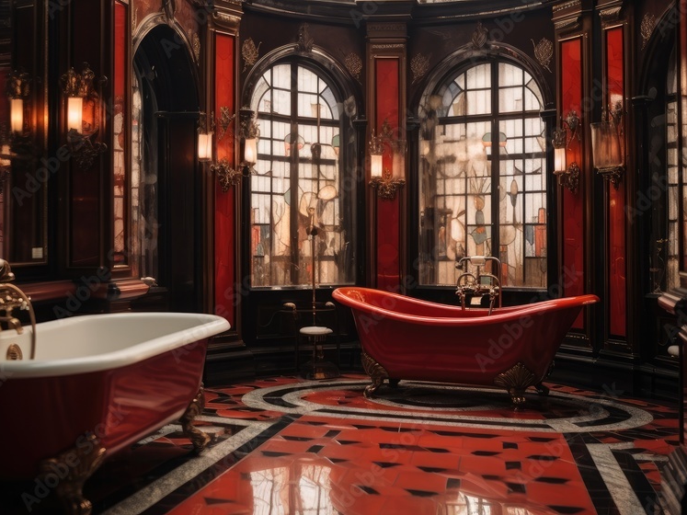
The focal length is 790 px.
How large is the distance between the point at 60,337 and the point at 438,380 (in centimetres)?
286

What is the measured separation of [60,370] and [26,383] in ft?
0.49

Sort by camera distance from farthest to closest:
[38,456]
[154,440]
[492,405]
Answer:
[492,405] > [154,440] > [38,456]

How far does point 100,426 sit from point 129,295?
1828mm

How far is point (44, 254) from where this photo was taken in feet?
15.5

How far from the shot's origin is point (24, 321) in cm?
425

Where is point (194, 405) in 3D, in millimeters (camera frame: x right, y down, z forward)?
(-833, 825, 4393)

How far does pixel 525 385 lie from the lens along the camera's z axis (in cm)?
568

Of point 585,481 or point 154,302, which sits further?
point 154,302

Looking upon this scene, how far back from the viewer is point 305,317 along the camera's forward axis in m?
7.58

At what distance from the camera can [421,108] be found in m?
7.95

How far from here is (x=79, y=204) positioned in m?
4.84

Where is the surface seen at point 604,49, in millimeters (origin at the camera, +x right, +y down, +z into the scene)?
(2160, -1726, 6662)

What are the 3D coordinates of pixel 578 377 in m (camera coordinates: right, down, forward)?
(1.98, 1.01, 6.79)

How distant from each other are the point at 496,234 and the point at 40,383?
560 centimetres

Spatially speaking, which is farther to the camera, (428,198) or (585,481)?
(428,198)

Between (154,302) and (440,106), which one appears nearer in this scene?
(154,302)

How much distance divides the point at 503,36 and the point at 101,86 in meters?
4.28

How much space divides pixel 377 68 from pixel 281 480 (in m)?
5.05

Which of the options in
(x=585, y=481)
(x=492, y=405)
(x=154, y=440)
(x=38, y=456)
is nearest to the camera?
(x=38, y=456)

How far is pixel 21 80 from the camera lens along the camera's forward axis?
4.45 m

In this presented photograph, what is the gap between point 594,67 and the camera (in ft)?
22.4

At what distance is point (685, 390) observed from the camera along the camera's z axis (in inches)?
133
